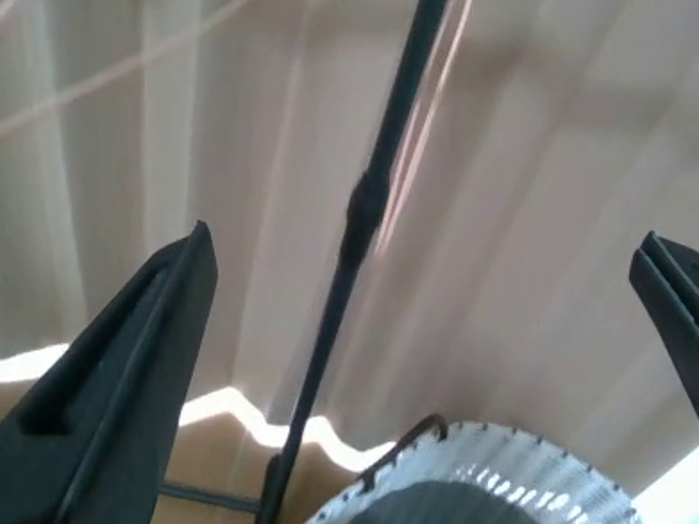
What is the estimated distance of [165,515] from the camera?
38.64 inches

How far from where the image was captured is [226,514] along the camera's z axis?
1008mm

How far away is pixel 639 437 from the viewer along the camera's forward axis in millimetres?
1034

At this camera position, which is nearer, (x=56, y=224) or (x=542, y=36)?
(x=542, y=36)

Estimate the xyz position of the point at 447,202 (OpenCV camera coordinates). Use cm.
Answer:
(15.0, -8.8, 86.8)

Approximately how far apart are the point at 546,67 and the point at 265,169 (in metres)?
0.403

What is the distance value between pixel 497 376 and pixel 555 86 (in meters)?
0.532

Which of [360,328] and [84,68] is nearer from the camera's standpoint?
[84,68]

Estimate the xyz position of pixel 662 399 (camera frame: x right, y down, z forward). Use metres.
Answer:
(0.545, 0.239, 0.965)

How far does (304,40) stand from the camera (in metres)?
0.723

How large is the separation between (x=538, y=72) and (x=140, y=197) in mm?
595

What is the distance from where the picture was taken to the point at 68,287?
1.034 metres

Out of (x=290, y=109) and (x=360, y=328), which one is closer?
(x=290, y=109)

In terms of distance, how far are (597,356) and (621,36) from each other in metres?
0.526

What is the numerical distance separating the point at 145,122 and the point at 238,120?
128 mm

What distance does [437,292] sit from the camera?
0.977 metres

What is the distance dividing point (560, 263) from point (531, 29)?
0.363 meters

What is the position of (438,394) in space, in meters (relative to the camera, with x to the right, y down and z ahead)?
(0.176, 0.256, 1.109)

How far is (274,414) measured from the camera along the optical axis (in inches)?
45.13

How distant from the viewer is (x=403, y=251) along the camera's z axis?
93.7cm

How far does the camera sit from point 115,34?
73.1cm
